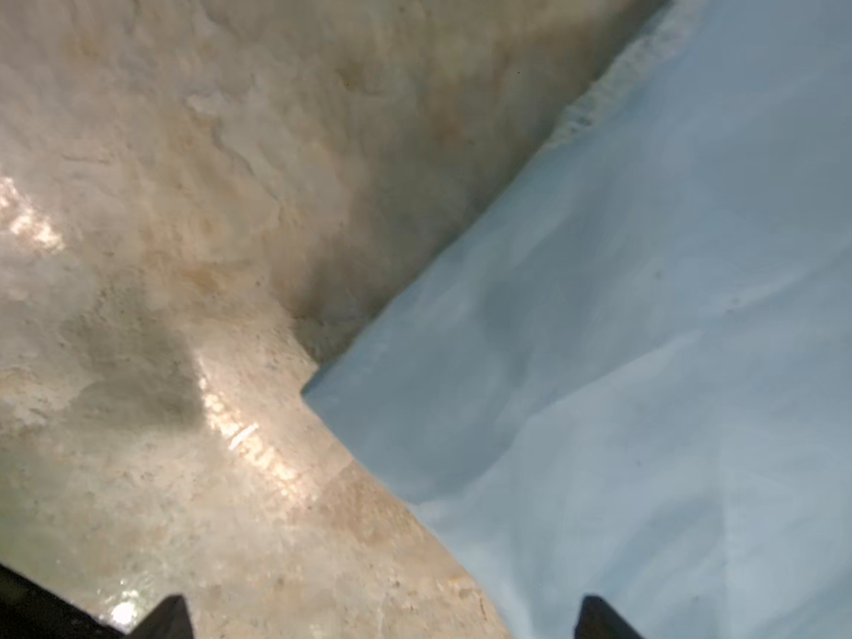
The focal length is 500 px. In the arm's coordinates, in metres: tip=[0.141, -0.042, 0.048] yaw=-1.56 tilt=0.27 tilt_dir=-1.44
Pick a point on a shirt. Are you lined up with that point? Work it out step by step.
Shirt: at (757, 339)
Spot straight below the gripper: (331, 461)
Error right in the image ≈ 0.127 m
Error up in the image ≈ 0.023 m
Image right, in the arm's axes = (cos(yaw), sin(yaw)) = (cos(-1.56), sin(-1.56)) = (0.011, -1.000)
Image up, in the arm's axes = (-sin(yaw), cos(yaw)) = (1.000, 0.011)
Move = error right × image right + error up × image up = 0.127 × (0.011, -1.000) + 0.023 × (1.000, 0.011) = (0.024, -0.127) m
New position = tip + move = (0.141, -0.042) + (0.024, -0.127) = (0.165, -0.169) m
Length of the move = √(0.024² + (-0.127)²) = 0.129 m
Lined up (within 0.02 m)? 0.129 ≥ 0.02, so no
